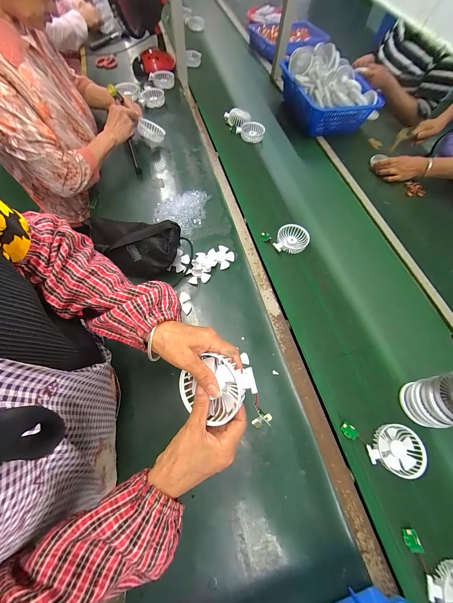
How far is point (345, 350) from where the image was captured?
1.803 ft

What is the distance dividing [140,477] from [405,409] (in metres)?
0.530

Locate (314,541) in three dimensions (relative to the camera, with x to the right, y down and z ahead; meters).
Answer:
(0.156, 0.425, 0.408)

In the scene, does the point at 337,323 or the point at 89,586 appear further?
the point at 337,323

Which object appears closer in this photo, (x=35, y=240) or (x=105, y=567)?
(x=105, y=567)

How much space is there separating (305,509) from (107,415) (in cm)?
39.5

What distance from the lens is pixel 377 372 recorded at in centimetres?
53.1

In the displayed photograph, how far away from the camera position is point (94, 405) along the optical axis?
0.339 meters

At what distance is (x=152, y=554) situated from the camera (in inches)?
8.59

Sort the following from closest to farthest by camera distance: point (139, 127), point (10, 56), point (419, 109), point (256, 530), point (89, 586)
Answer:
point (89, 586) < point (256, 530) < point (10, 56) < point (139, 127) < point (419, 109)

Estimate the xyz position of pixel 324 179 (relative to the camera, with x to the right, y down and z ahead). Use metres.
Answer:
(0.276, -0.346, 0.652)

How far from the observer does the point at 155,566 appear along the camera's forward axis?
0.217m

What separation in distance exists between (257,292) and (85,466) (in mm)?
452

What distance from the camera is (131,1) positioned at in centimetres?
85.3

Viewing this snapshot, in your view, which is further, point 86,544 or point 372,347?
point 372,347

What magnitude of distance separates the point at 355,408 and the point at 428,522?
206 millimetres

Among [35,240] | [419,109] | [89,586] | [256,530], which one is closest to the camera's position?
[89,586]

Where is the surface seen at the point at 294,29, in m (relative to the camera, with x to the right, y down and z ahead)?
(0.263, -1.050, 0.889)

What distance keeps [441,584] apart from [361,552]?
0.115 m

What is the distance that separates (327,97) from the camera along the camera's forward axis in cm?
73.8

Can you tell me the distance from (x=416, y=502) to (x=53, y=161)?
3.575 feet

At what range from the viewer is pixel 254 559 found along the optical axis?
0.395m

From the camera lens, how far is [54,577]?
0.202 meters
